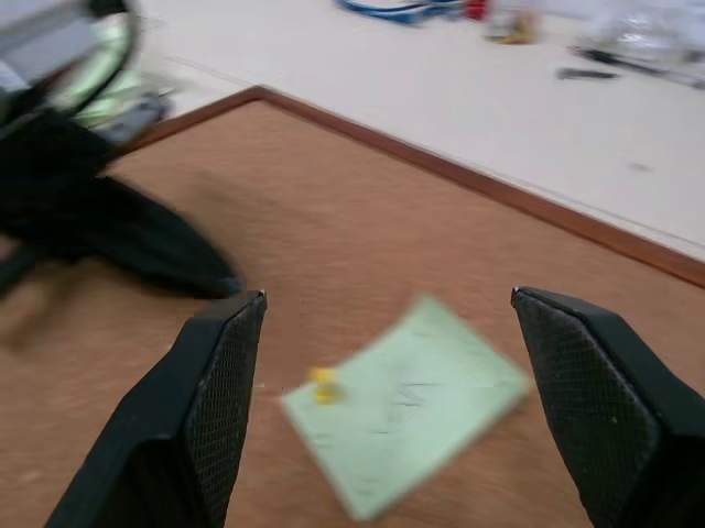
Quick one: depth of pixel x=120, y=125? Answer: Around 0.194 metres.
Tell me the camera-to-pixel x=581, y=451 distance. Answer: Around 0.074 metres.
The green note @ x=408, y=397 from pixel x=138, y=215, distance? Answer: Around 0.135 metres.
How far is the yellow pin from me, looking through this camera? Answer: Around 0.161 metres.
